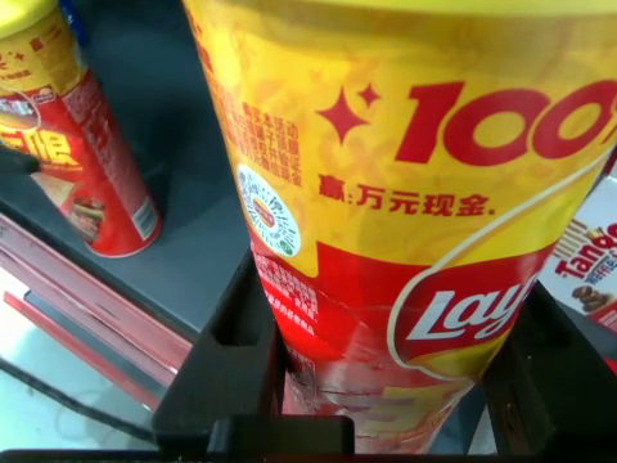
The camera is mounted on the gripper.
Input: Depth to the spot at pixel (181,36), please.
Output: The camera is 55.0 centimeters from the spot at pixel (181,36).
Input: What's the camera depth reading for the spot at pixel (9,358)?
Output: It's roughly 125.7 centimeters from the lens.
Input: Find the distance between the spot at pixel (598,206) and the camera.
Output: Maybe 26.9 centimeters.
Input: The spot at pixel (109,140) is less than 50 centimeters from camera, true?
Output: yes
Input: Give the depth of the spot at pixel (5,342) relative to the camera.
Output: Close to 126.8 centimeters.
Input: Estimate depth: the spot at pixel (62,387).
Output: Around 119.0 centimeters.
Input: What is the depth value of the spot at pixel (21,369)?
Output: 123.0 centimeters, roughly.
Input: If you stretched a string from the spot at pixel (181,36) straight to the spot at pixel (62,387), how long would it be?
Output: My estimate is 104.8 centimeters.
